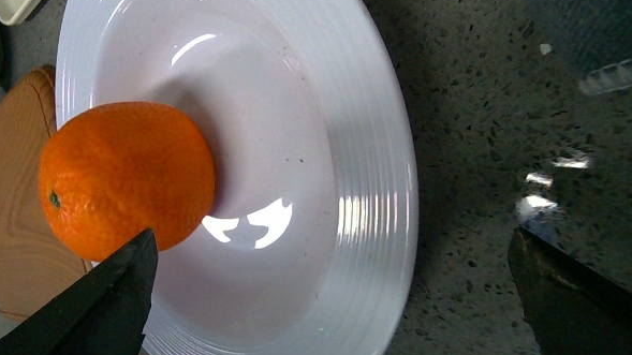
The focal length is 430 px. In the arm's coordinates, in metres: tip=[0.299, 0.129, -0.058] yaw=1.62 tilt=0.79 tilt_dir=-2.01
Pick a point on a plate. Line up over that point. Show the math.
Plate: at (210, 10)
Where the gripper would land: (385, 209)
Gap right in the picture ≈ -0.093 m
Gap up in the picture ≈ 0.063 m
Picture right, in the arm's axes = (cos(yaw), sin(yaw)) = (cos(1.62), sin(1.62)) = (-0.049, 0.999)
Picture up, in the arm's axes = (-sin(yaw), cos(yaw)) = (-0.999, -0.049)
Move = gap right × picture right + gap up × picture up = -0.093 × (-0.049, 0.999) + 0.063 × (-0.999, -0.049) = (-0.058, -0.096) m
New position = tip + move = (0.299, 0.129) + (-0.058, -0.096) = (0.241, 0.033) m
Length of the move = √((-0.058)² + (-0.096)²) = 0.112 m
Lined up before moving (within 0.02 m)? 0.112 ≥ 0.02, so no
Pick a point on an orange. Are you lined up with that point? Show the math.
Orange: at (128, 167)
Where the gripper would land: (385, 209)
Gap right in the picture ≈ -0.096 m
Gap up in the picture ≈ 0.000 m
Picture right, in the arm's axes = (cos(yaw), sin(yaw)) = (cos(1.62), sin(1.62)) = (-0.049, 0.999)
Picture up, in the arm's axes = (-sin(yaw), cos(yaw)) = (-0.999, -0.049)
Move = gap right × picture right + gap up × picture up = -0.096 × (-0.049, 0.999) + 0.000 × (-0.999, -0.049) = (0.005, -0.096) m
New position = tip + move = (0.299, 0.129) + (0.005, -0.096) = (0.304, 0.033) m
Length of the move = √(0.005² + (-0.096)²) = 0.096 m
Lined up (within 0.02 m)? 0.096 ≥ 0.02, so no
